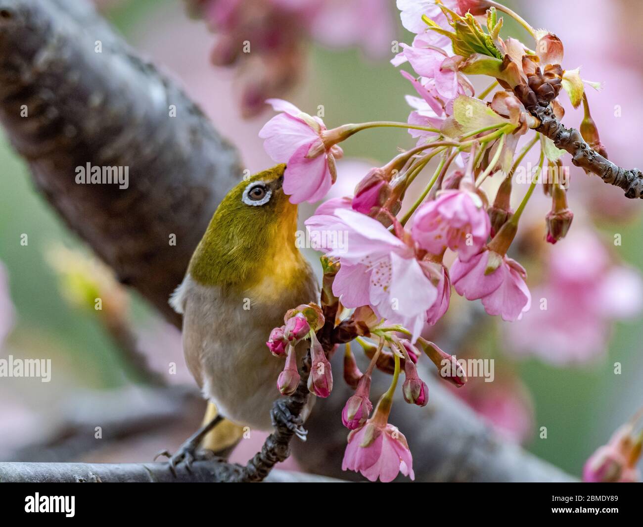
* **the pink cherry blossom seen at (x=375, y=267) or the small green bird in front:** The pink cherry blossom.
* **the green leaf seen at (x=465, y=34) camera distance:** 0.238 metres.
* **the green leaf seen at (x=465, y=34) real-world length:** 0.021 metres.
* **the pink cherry blossom seen at (x=375, y=267) tip-to-tip length:** 0.035 metres.
* **the small green bird span across:** 0.045 metres.
